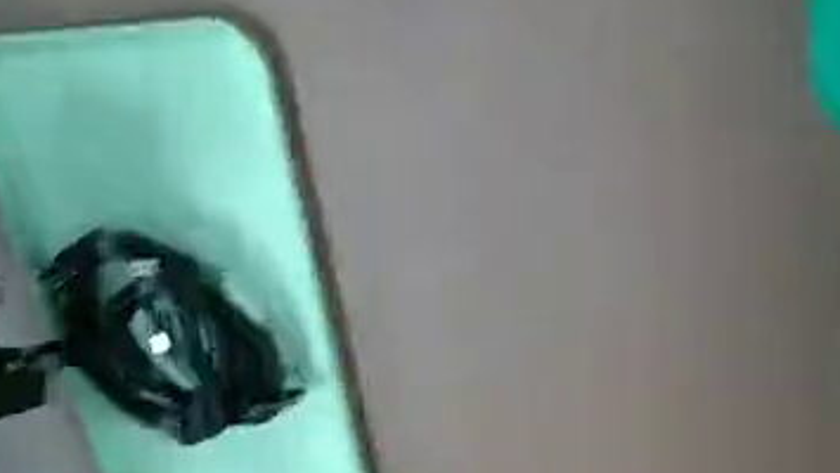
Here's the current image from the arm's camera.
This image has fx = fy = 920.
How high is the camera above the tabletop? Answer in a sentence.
The camera is at 446 millimetres.
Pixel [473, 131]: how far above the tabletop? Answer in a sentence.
It's 0 millimetres up.
